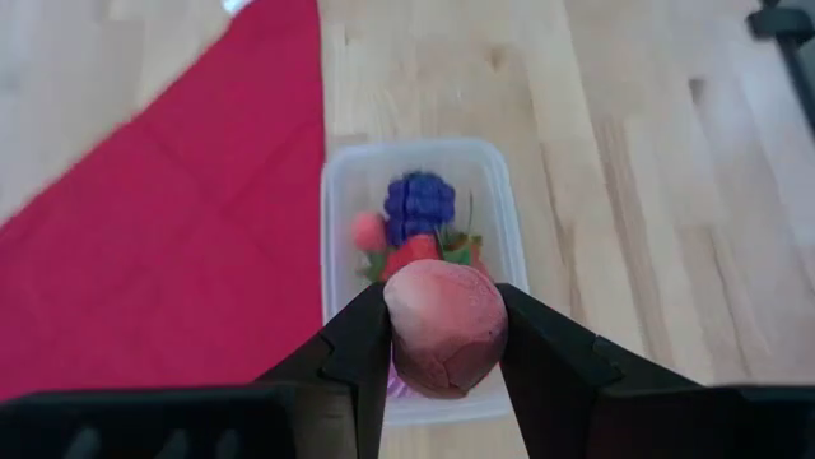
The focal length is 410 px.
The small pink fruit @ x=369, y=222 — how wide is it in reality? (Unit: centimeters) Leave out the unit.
2.4
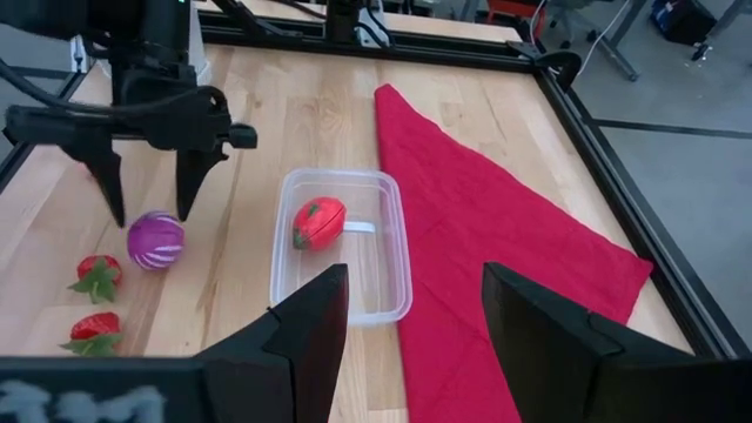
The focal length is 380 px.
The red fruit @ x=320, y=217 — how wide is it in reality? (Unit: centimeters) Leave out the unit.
5.0
